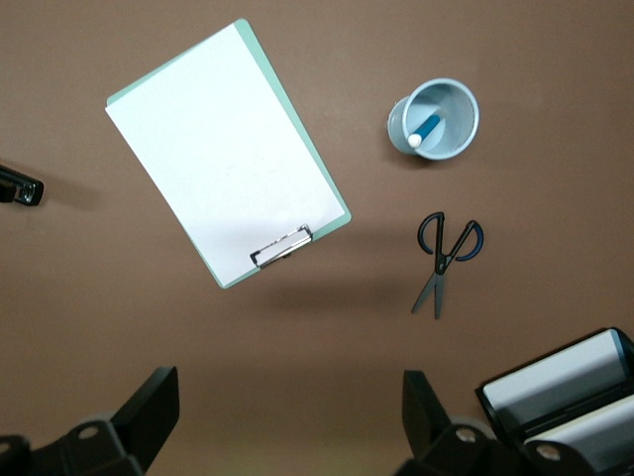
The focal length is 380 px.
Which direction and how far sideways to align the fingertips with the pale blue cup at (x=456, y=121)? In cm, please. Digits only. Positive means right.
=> 18.8
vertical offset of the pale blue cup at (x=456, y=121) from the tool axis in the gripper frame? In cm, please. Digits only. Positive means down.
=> -17.2
